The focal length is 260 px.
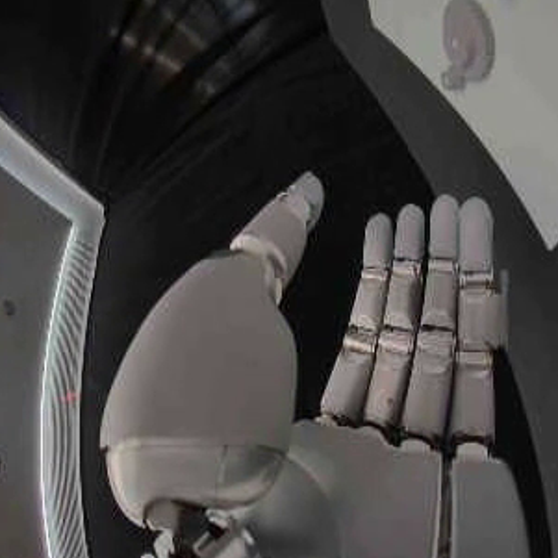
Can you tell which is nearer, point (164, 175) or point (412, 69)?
point (412, 69)

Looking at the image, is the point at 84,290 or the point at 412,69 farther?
the point at 84,290

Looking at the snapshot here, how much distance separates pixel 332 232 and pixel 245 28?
1074 millimetres

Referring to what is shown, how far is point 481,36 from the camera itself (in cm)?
10.5

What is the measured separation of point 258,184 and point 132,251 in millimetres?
787

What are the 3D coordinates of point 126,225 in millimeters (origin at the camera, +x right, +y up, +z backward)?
(-908, 252, -1371)

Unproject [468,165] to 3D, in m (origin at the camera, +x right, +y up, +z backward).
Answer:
(0.202, 0.100, -0.217)

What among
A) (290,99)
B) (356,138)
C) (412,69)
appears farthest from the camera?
(290,99)

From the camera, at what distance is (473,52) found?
118mm

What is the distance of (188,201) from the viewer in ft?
3.79

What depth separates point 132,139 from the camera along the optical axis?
1.37m

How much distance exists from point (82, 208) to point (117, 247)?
1.313 feet

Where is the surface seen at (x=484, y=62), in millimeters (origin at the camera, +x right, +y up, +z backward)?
(139, 123, -114)

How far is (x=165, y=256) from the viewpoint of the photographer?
1118 mm

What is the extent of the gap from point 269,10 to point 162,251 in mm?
1110

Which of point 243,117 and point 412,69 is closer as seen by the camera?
point 412,69

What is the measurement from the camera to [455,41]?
0.419 feet

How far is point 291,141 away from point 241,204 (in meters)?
0.29

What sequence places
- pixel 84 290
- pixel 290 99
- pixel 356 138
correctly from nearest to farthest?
1. pixel 356 138
2. pixel 290 99
3. pixel 84 290

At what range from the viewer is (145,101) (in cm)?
123.6

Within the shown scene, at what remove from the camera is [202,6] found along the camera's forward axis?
37.82 inches

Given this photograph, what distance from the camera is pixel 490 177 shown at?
0.18m

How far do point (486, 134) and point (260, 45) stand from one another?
139.5 cm
